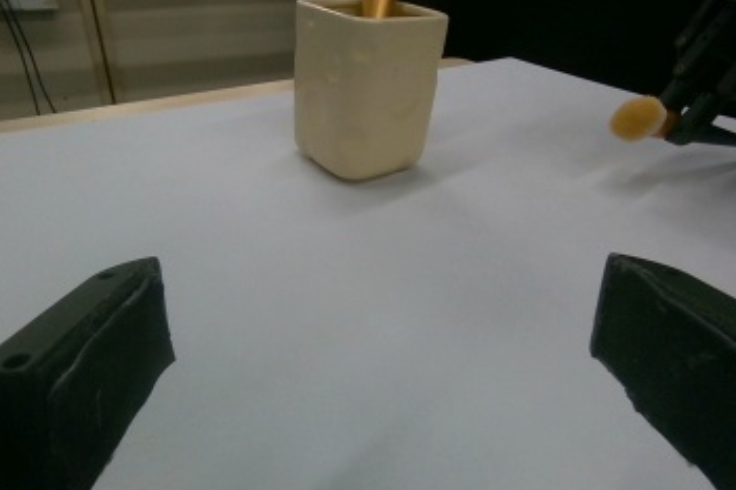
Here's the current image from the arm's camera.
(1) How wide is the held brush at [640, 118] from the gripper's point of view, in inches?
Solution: 1.2
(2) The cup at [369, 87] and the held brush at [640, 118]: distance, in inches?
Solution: 8.1
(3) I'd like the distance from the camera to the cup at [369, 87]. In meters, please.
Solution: 0.282
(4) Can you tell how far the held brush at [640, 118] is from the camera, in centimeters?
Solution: 32.8
